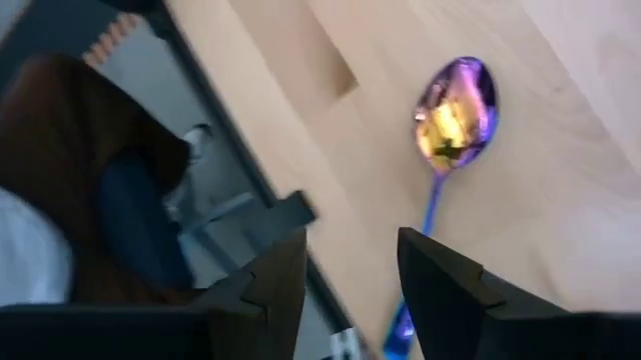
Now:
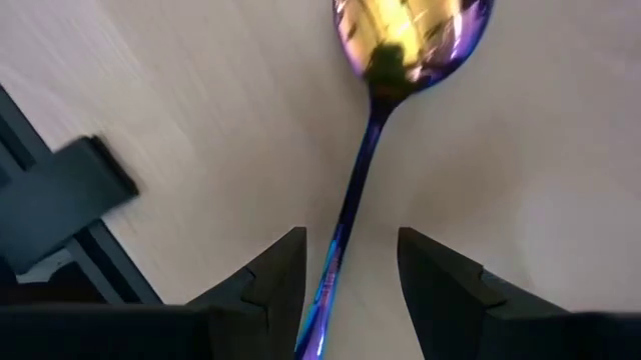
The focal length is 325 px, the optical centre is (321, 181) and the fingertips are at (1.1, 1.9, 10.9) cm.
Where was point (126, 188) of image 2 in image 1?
[314, 215]
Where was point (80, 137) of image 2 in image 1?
[295, 191]
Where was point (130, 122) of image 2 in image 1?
[317, 183]
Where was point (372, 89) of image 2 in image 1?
[434, 167]
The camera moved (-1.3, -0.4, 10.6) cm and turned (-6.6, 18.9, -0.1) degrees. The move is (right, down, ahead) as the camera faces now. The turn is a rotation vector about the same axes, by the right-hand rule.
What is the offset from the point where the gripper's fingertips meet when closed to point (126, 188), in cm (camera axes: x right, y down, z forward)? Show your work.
Same point in image 1: (314, 215)
Lens distortion: small
Corrected for the turn = (314, 215) rotated by (6.6, -18.9, 0.1) degrees = (202, 178)
Parallax in x = 202 - 126 = 76 px
Pixels from centre = 202 - 321 = -119 px
Depth = (focal length × move right - pixels from centre × move ahead) / parallax = (325 × (-1.3) - (-119) × 10.6) / 76 = (-422.5 - (-1261.4)) / 76 = 838.9 / 76 = 11.0 cm
Right of the camera = (x - centre x) × depth / focal length = (126 - 321) × 11.0 / 325 = -6.6 cm
Down from the camera = (y - centre y) × depth / focal length = (188 - 181) × 11.0 / 325 = 0.2 cm
Offset = (right, down, depth) - fingertips = (-6.6, 0.2, 11.0) - (1.1, 1.9, 10.9) = (-7.7, -1.7, 0.1) cm
Would closing now pinch that exact spot? no
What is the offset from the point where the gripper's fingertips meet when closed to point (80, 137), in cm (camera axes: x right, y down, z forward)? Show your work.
Same point in image 1: (295, 191)
Lens distortion: small
Corrected for the turn = (295, 191) rotated by (6.6, -18.9, 0.1) degrees = (179, 152)
Parallax in x = 179 - 80 = 99 px
Pixels from centre = 179 - 321 = -142 px
Depth = (focal length × move right - pixels from centre × move ahead) / parallax = (325 × (-1.3) - (-142) × 10.6) / 99 = (-422.5 - (-1505.2)) / 99 = 1082.7 / 99 = 10.9 cm
Right of the camera = (x - centre x) × depth / focal length = (80 - 321) × 10.9 / 325 = -8.1 cm
Down from the camera = (y - centre y) × depth / focal length = (137 - 181) × 10.9 / 325 = -1.5 cm
Offset = (right, down, depth) - fingertips = (-8.1, -1.5, 10.9) - (1.1, 1.9, 10.9) = (-9.2, -3.4, 0.0) cm
Would closing now pinch that exact spot? no
